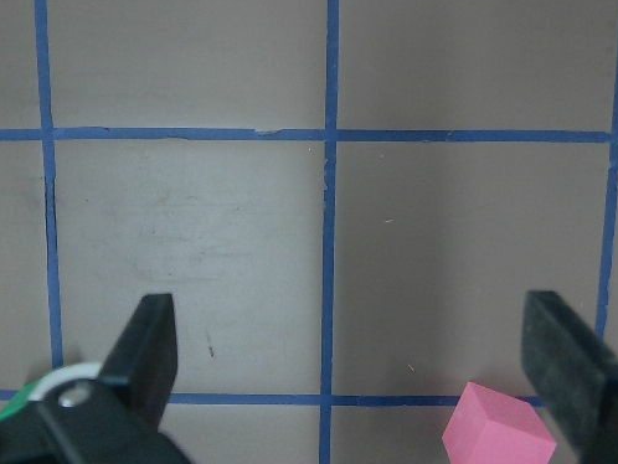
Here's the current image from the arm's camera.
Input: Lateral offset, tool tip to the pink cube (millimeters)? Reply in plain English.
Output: To be in line with the pink cube, the fingertips should slide 127 millimetres right.
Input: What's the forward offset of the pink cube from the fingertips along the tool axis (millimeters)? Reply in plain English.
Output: Along where the gripper points, the separation between its tips and the pink cube is 253 millimetres.
